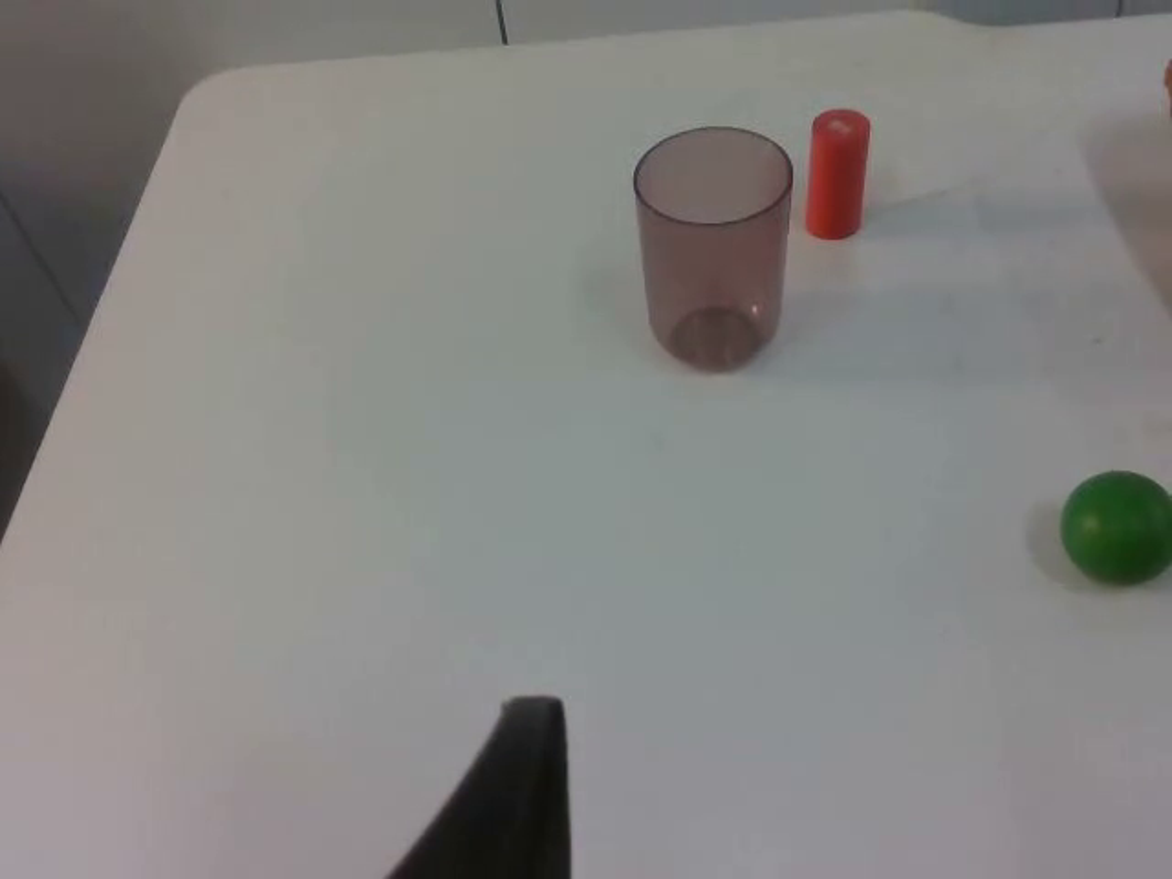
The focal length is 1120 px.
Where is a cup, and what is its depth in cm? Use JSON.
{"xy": [713, 248], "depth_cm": 48.1}
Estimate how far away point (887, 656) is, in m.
0.435
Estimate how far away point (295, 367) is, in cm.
57.1
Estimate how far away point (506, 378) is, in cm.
55.3
